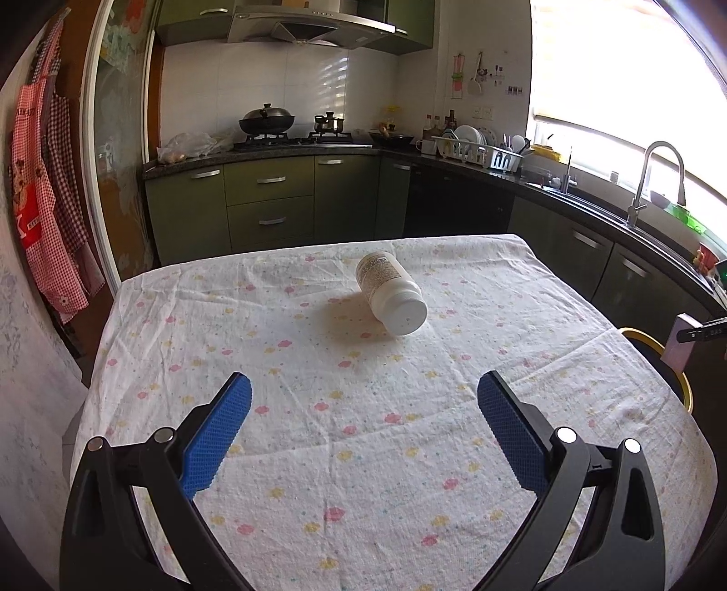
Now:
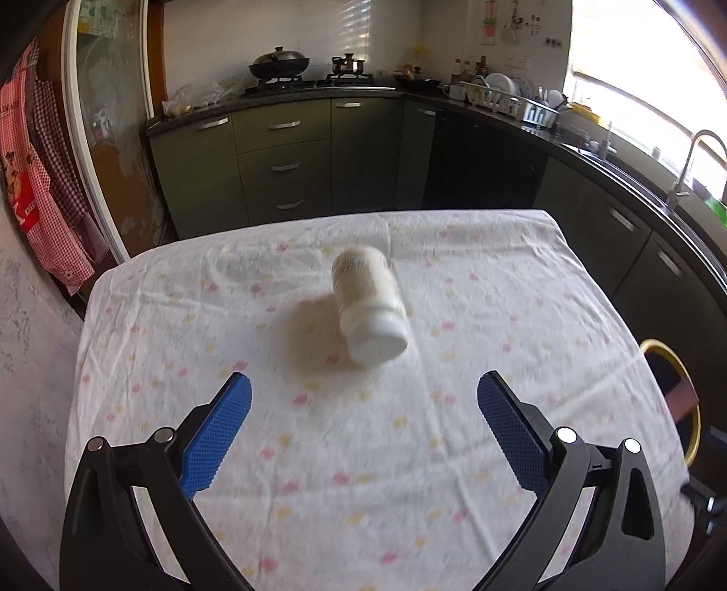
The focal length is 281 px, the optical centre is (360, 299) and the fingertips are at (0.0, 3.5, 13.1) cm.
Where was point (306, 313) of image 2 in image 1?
[335, 307]
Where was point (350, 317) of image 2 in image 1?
[380, 295]
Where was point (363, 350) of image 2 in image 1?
[394, 317]
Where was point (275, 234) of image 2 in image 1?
[301, 250]
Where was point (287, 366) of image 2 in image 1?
[328, 341]
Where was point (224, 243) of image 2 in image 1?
[256, 255]
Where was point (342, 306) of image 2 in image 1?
[373, 290]
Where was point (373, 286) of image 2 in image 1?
[396, 273]
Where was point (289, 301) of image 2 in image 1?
[319, 299]
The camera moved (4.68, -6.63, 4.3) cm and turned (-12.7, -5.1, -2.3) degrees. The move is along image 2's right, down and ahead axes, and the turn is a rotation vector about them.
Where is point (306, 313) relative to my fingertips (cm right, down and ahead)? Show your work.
Same point in image 1: (335, 307)
Lens distortion: small
Without the rotation = (335, 307) rotated by (12.7, 5.1, 2.3) degrees = (361, 244)
Shift in y = 244 - 313 = -69 px
Pixels from centre = 244 - 299 = -55 px
Depth = (focal length × move down - pixels from centre × move ahead) / shift = (281 × (-6.63) - (-55) × 4.3) / (-69) = (-1863.03 - (-236.5)) / (-69) = -1626.53 / (-69) = 23.6 cm
Right of the camera ≈ -4.7 cm
Down from the camera ≈ 1.2 cm
Offset = (right, down, depth) - fingertips = (-4.7, 1.2, 23.6) - (0.0, 3.5, 13.1) = (-4.7, -2.3, 10.5) cm
Is that point where the fingertips would close? no
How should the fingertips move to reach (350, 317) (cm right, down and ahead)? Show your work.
Same point in image 1: (380, 295)
Lens distortion: small
Without the rotation = (380, 295) rotated by (12.7, 5.1, 2.3) degrees = (408, 232)
Shift in y = 232 - 317 = -85 px
Pixels from centre = 232 - 299 = -67 px
Depth = (focal length × move down - pixels from centre × move ahead) / shift = (281 × (-6.63) - (-67) × 4.3) / (-85) = (-1863.03 - (-288.1)) / (-85) = -1574.93 / (-85) = 18.5 cm
Right of the camera = (x - centre x) × depth / focal length = (350 - 360) × 18.5 / 281 = -0.7 cm
Down from the camera = (y - centre y) × depth / focal length = (317 - 299) × 18.5 / 281 = 1.2 cm
Offset = (right, down, depth) - fingertips = (-0.7, 1.2, 18.5) - (0.0, 3.5, 13.1) = (-0.7, -2.3, 5.4) cm
Is that point where the fingertips would close? no
